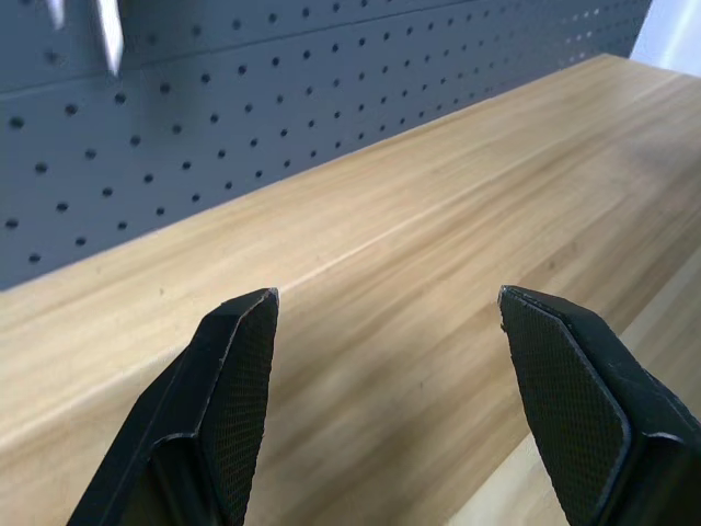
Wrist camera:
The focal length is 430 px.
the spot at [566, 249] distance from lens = 0.288 metres
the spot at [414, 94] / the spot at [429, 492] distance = 0.332 metres
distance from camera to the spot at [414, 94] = 0.395 metres
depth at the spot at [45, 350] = 0.220 metres
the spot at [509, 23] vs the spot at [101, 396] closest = The spot at [101, 396]
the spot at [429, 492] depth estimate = 0.178 metres
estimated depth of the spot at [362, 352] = 0.227 metres
